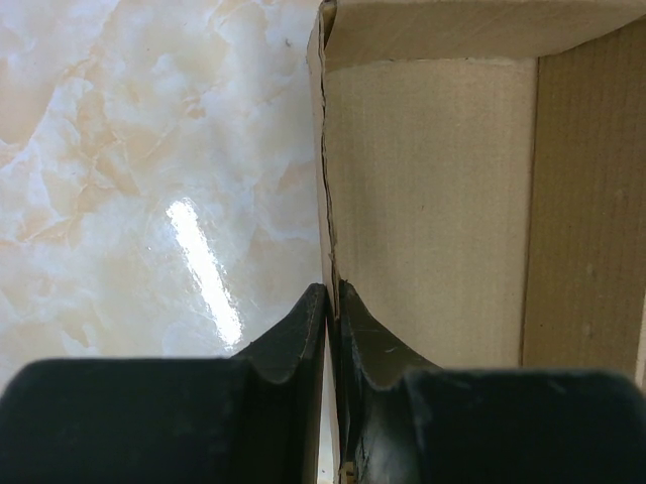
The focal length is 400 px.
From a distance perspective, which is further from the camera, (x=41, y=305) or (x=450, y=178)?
(x=41, y=305)

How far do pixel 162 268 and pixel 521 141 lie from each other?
0.521 feet

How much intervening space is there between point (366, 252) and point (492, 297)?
0.188 feet

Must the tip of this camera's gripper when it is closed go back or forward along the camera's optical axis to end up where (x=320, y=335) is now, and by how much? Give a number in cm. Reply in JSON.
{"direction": "back", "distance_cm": 3.5}

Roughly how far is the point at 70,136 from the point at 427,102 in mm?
147

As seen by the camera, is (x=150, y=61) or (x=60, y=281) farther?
(x=60, y=281)

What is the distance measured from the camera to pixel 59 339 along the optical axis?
0.607ft

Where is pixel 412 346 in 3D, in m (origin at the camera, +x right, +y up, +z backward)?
(0.037, -0.046, -0.173)

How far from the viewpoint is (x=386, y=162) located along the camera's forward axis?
0.154 metres

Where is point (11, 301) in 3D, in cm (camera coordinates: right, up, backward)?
(-14.8, -2.8, -18.2)

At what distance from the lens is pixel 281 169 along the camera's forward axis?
0.163m

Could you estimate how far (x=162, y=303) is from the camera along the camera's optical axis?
0.179 metres

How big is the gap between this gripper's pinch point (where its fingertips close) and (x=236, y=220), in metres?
0.053

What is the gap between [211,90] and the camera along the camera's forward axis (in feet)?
0.517

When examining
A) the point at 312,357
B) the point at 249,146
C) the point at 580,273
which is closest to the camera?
the point at 312,357

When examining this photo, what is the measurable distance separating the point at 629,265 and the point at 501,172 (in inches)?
2.12

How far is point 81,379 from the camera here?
0.033 metres

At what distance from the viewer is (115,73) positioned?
0.517ft

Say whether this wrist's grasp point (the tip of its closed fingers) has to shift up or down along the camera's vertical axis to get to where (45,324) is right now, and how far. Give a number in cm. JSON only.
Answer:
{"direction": "down", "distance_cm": 1.9}

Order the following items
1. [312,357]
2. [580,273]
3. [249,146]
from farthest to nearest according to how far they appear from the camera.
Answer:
[249,146] → [580,273] → [312,357]

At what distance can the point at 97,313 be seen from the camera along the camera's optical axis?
0.595 feet

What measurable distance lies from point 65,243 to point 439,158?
16.6cm

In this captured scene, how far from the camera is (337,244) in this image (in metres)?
0.161

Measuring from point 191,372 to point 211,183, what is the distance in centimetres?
14.2

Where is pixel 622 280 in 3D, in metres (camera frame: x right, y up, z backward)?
(0.094, -0.012, -0.125)

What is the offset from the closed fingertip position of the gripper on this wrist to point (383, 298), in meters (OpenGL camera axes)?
(0.022, -0.005, -0.019)
